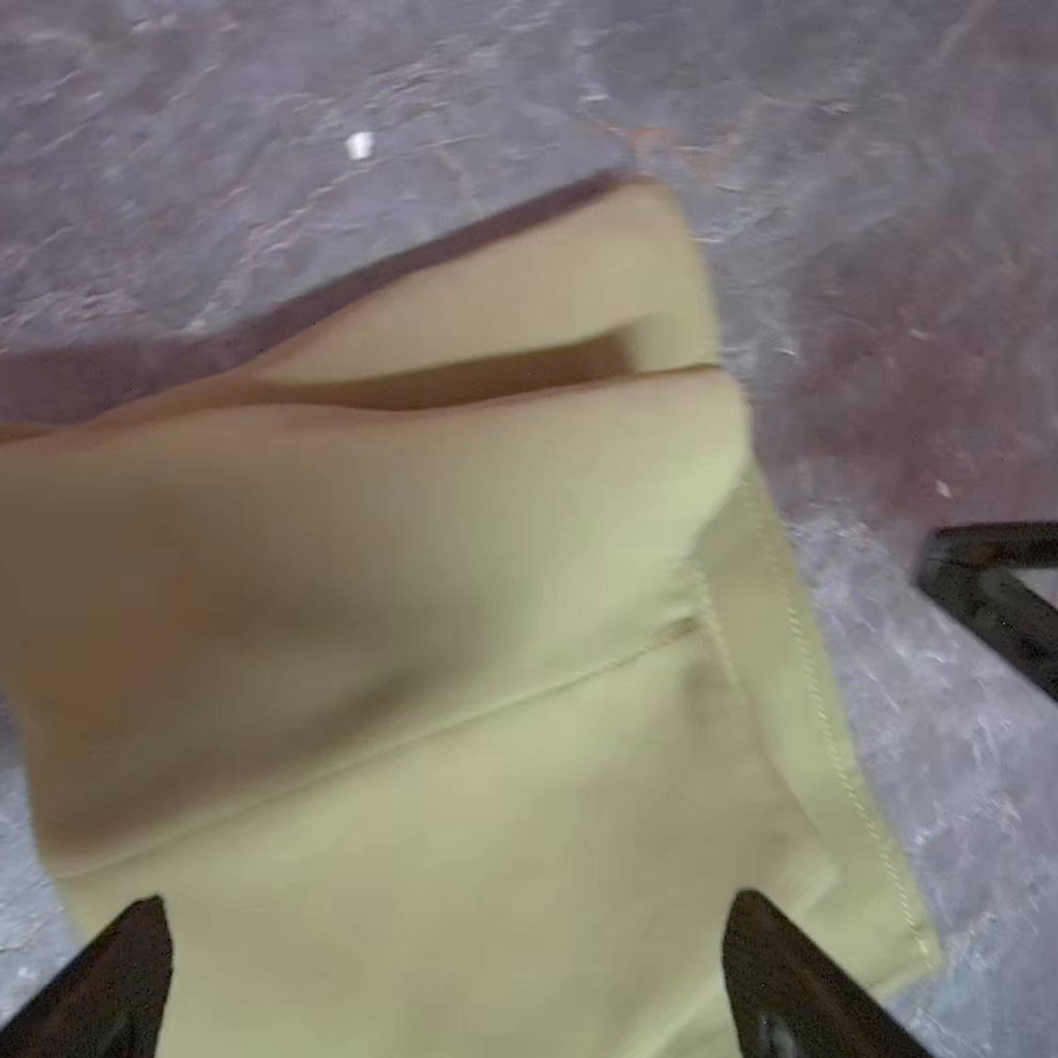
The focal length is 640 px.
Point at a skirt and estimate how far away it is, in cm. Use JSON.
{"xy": [430, 691], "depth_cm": 15.6}
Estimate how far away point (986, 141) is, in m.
0.25
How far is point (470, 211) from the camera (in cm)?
19.4
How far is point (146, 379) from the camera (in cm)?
16.8
